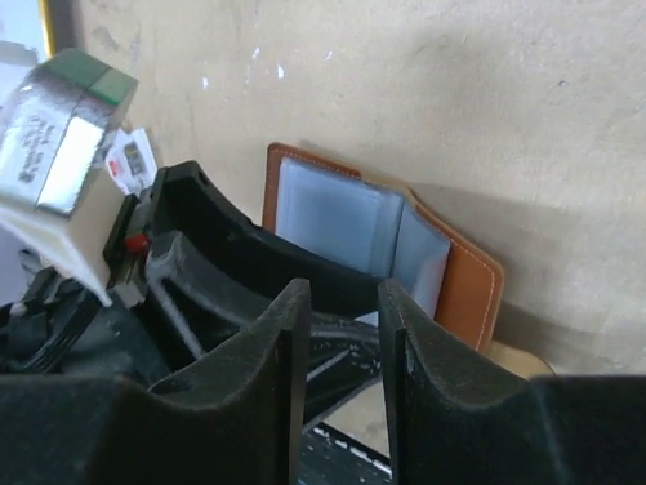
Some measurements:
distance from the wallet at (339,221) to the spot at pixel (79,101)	14.9 centimeters
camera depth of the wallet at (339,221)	26.9 centimeters
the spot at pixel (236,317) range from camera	17.3 centimeters
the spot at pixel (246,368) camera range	8.3 centimeters
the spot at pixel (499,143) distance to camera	20.7 centimeters
